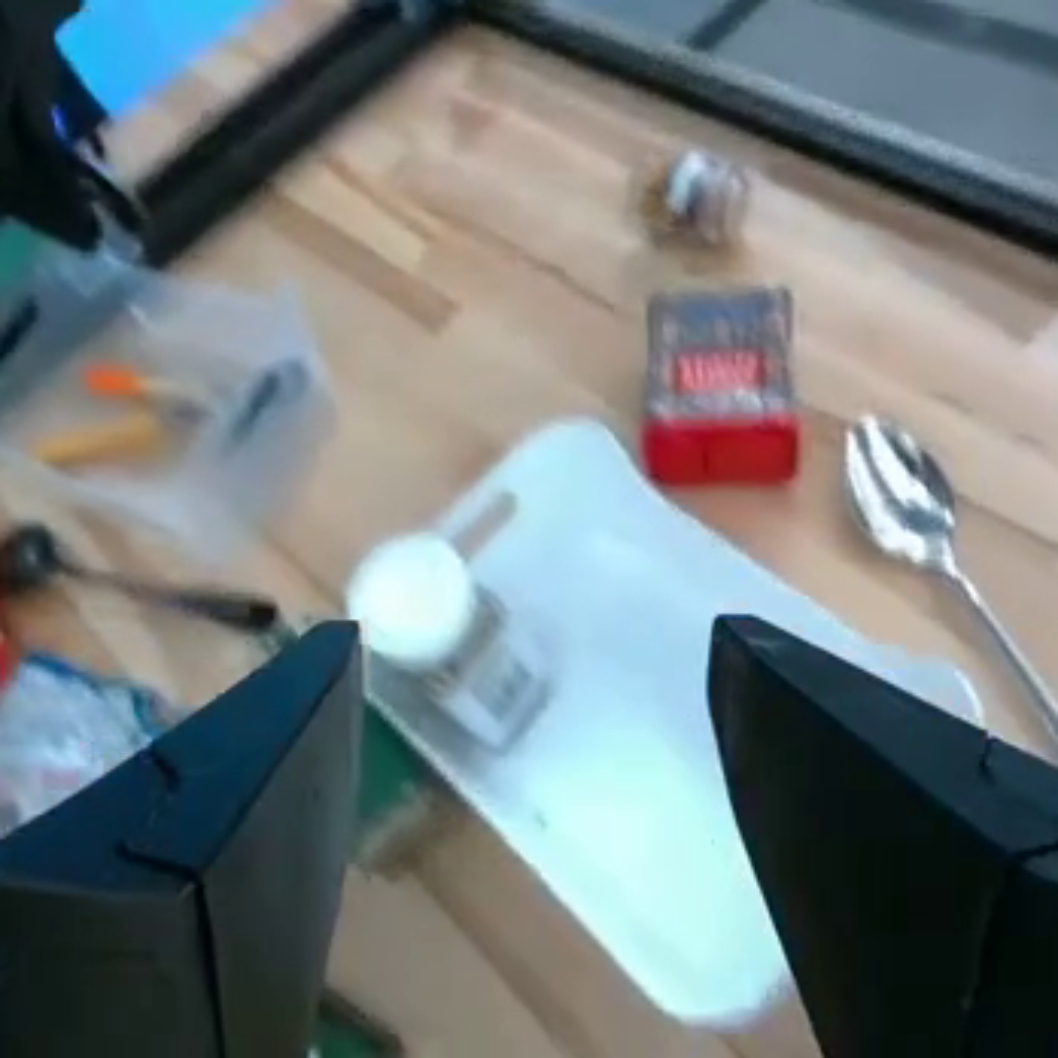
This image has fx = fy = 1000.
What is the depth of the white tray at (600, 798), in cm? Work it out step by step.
Physical size ≈ 14.7 cm
Edges: (532, 867), (750, 563)
Size in pixels = √((750 - 532)² + (867 - 563)²) = 374 px
Depth = focal length × physical size / size in pixels = 1000 × 14.7 / 374 = 39.3 cm
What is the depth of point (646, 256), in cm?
54.1
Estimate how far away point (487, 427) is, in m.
0.514
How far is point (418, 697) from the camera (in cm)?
36.6
